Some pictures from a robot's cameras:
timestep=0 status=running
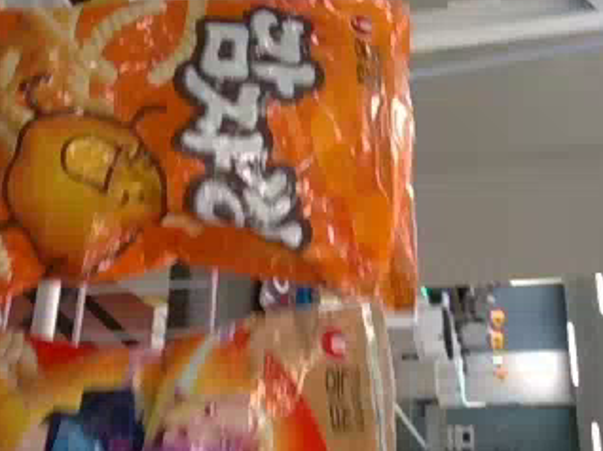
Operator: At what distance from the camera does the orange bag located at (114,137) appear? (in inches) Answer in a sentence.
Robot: The orange bag located at (114,137) lies at roughly 13.0 inches from the camera.
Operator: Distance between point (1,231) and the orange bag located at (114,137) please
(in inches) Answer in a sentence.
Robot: The estimated distance from the orange bag located at (114,137) to point (1,231) is 2.6 inches.
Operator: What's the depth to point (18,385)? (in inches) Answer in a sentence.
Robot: In this image, the depth of point (18,385) is roughly 11.2 inches.
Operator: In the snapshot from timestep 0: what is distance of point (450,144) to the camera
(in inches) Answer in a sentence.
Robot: The camera sees point (450,144) at a depth of 64.6 inches.
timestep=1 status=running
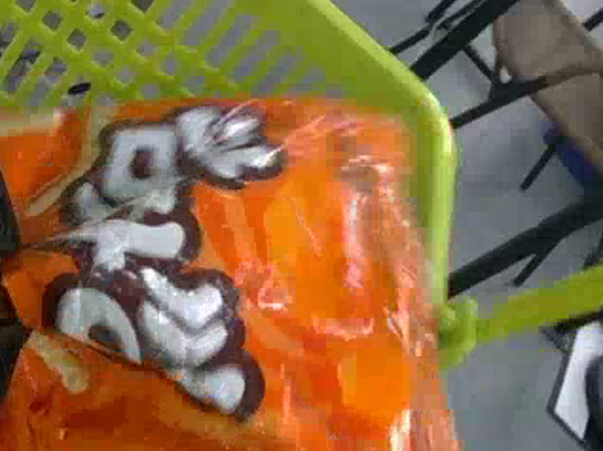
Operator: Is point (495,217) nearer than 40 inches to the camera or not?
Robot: no
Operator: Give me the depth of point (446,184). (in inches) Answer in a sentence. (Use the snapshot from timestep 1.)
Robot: The distance from the camera to point (446,184) is 11.3 inches.
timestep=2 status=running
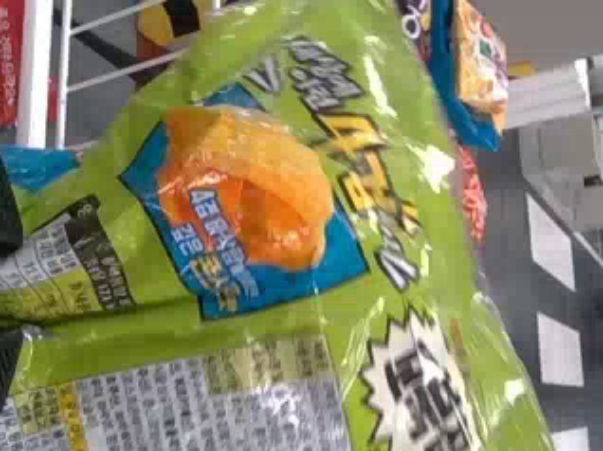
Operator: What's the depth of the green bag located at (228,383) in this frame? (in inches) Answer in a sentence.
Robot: The picture puts the green bag located at (228,383) at a depth of 6.1 inches.
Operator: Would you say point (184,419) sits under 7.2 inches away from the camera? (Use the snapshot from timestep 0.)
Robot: no
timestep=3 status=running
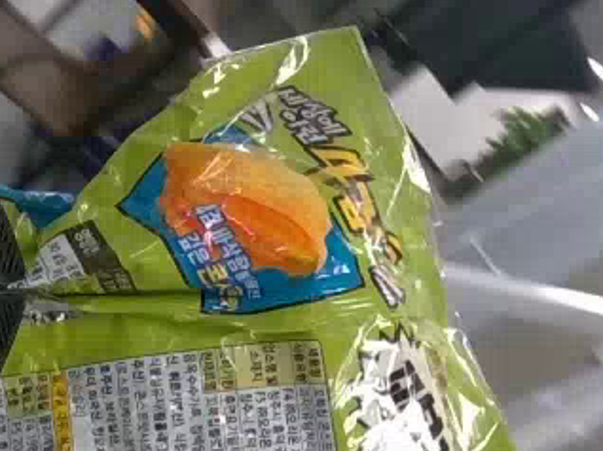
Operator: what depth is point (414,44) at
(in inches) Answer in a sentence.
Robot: Point (414,44) sits 69.2 inches from the camera.
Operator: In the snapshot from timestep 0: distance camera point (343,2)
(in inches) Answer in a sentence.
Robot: From the lens, point (343,2) is about 15.3 inches away.
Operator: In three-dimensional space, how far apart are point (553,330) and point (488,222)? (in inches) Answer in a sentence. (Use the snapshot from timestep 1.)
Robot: Taking depth into account, point (553,330) and point (488,222) are 12.5 inches apart.
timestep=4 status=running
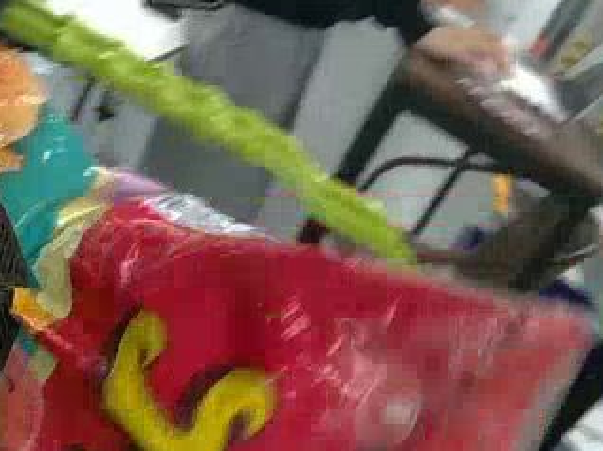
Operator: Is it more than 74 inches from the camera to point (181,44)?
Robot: no
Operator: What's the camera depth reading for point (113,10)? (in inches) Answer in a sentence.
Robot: The camera is separated from point (113,10) by 54.1 inches.
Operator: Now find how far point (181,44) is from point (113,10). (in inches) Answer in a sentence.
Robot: Point (113,10) and point (181,44) are 5.8 inches apart.
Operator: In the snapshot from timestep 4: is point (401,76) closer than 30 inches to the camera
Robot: no
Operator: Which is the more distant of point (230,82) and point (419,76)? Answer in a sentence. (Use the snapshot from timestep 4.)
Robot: Given point (230,82) and point (419,76), the farther one from the lens is point (230,82).
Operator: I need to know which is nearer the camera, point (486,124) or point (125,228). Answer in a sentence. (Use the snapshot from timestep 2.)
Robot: Of point (486,124) and point (125,228), the lower depth value goes to point (125,228).
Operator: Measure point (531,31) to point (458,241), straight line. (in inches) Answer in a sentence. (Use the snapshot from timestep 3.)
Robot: Between point (531,31) and point (458,241), the distance is 29.4 inches.
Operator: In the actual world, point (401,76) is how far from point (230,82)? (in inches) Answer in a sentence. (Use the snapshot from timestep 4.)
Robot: The Euclidean distance from point (401,76) to point (230,82) measures 13.2 inches.
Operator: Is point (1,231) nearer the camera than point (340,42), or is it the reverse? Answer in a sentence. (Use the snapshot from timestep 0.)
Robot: For point (1,231) versus point (340,42), closer to the camera is point (1,231).
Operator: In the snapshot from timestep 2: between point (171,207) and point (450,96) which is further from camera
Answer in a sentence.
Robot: Of the pair point (171,207) and point (450,96), the one farther out is point (450,96).
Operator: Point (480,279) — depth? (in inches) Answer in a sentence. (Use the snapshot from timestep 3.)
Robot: Point (480,279) has a depth from the camera of 14.2 inches.
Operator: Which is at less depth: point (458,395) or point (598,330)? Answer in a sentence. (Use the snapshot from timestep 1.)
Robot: Of the two, point (458,395) and point (598,330), the one nearest the camera is point (458,395).
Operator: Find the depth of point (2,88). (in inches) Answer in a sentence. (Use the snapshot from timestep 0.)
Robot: Seen from the camera, point (2,88) lies at a depth of 13.1 inches.
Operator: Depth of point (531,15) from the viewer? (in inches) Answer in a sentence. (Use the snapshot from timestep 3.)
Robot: The range from the camera to point (531,15) is 64.4 inches.
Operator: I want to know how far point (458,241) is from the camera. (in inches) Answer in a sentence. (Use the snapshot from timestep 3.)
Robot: The camera sees point (458,241) at a depth of 88.1 inches.
